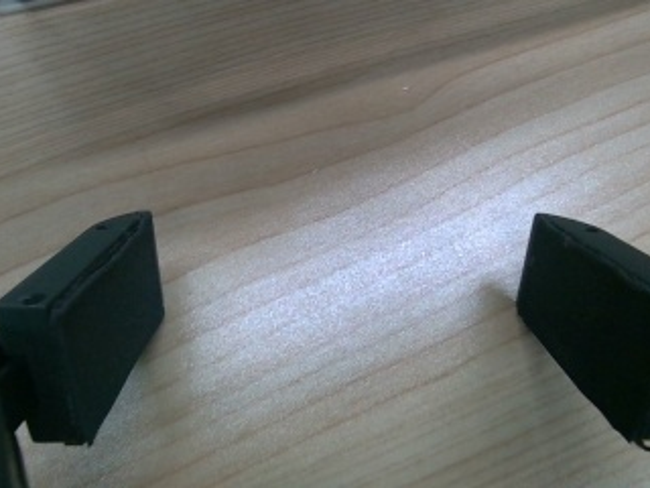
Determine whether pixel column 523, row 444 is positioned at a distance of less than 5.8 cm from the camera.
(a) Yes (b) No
(b) No

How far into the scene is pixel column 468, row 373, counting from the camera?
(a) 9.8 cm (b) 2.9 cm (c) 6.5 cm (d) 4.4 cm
(a) 9.8 cm

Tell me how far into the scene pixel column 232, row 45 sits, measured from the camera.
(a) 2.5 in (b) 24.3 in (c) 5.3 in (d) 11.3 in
(c) 5.3 in

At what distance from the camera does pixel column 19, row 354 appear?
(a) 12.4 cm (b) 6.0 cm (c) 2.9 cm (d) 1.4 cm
(b) 6.0 cm

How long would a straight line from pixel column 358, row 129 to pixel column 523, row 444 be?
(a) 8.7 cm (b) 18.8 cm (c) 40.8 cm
(a) 8.7 cm

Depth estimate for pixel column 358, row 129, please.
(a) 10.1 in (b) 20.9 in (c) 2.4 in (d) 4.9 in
(d) 4.9 in

